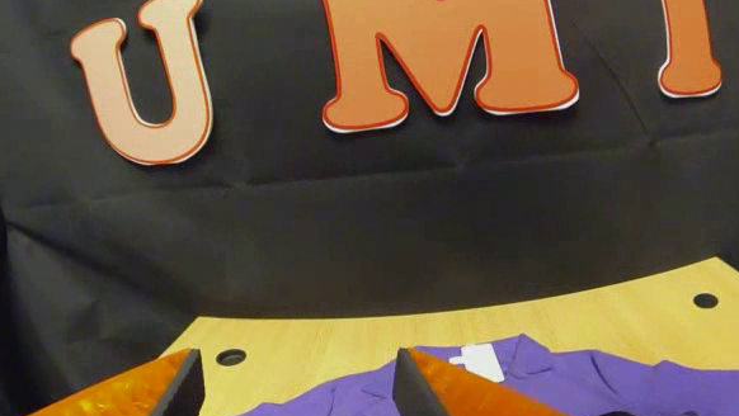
(1) What's the depth to the wooden bench at 599,320? Measure in mm. Number only.
Solution: 609
(2) i need the depth for the point at 151,119
Measure in mm. Number only.
Solution: 611
(3) How far would I have to move to get from the wooden bench at 599,320 to the point at 304,335 in a straight line? Measure in mm. Number only.
Solution: 540
(4) what is distance of the point at 323,282 to the camera
Measure in mm. Number only.
Solution: 730
(5) Need depth of the point at 47,17 from the camera. Measure in mm. Number only.
Solution: 532
(6) how far between the point at 301,24 and the point at 323,282
Measure in mm. Number only.
Solution: 499
(7) Is the point at 292,282 or is the point at 380,99 the farther one from the camera?
Solution: point at 292,282
(8) The point at 304,335 farther than the point at 301,24 by? Measure in mm. Number only.
Solution: 187
